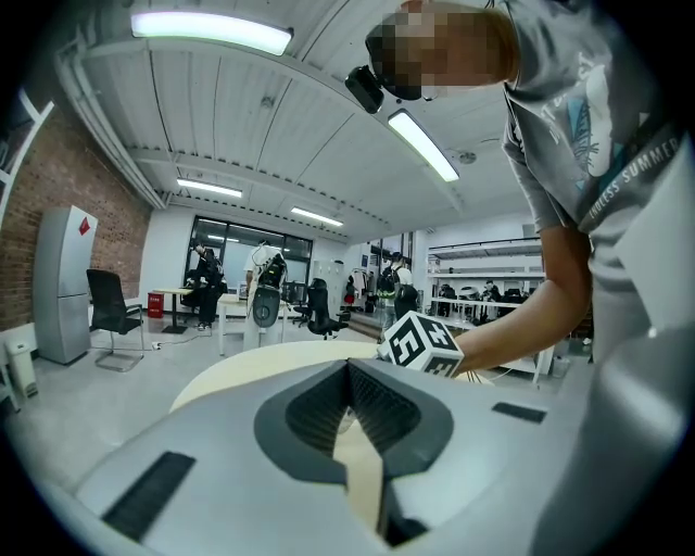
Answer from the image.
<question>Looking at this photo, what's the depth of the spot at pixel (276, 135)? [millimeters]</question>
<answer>Roughly 1555 mm</answer>
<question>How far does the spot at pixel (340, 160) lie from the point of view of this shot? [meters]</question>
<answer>Roughly 2.002 m</answer>
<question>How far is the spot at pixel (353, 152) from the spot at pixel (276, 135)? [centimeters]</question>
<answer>Roughly 100.5 cm</answer>
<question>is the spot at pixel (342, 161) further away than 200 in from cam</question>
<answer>No</answer>
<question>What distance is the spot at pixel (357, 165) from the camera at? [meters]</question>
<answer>Roughly 2.079 m</answer>
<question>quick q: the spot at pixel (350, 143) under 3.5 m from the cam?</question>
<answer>Yes</answer>
